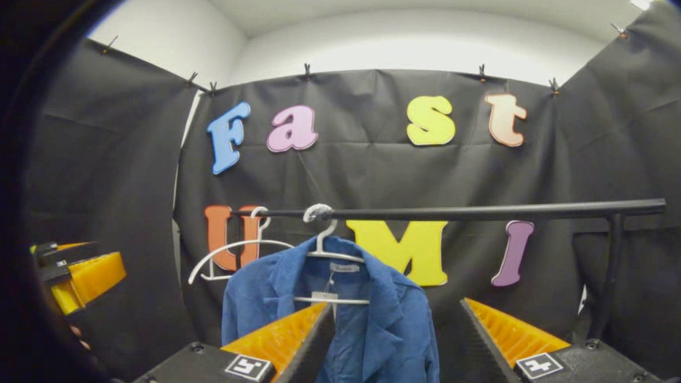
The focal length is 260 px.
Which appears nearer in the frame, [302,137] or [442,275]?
[442,275]

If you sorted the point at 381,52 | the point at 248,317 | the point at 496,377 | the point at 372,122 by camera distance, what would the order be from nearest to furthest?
the point at 496,377, the point at 248,317, the point at 372,122, the point at 381,52

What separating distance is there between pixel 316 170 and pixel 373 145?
0.241 meters

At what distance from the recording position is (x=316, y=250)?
43.0 cm

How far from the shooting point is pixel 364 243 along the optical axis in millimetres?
844

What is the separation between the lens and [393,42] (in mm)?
1477

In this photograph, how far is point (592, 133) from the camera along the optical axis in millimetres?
567

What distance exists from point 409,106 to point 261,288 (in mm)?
911

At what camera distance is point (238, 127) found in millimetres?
1036

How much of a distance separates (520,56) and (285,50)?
5.873ft

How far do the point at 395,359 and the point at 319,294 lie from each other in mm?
206

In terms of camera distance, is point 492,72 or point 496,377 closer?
point 496,377

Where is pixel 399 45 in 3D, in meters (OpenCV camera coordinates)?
(0.350, -1.197, 1.457)

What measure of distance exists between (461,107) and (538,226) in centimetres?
65.0

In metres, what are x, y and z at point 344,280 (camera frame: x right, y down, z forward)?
(0.003, 0.184, 0.432)

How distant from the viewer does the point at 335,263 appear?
0.430 meters

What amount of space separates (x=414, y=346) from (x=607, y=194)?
33.18 inches

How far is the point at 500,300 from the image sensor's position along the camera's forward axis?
2.329 ft

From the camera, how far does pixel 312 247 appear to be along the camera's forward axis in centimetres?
42.6

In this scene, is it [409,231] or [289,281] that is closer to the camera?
[289,281]

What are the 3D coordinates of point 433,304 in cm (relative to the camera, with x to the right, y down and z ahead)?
(31.7, 45.9, 75.6)

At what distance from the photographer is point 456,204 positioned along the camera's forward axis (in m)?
0.820

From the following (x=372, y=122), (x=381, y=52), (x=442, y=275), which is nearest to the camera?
(x=442, y=275)
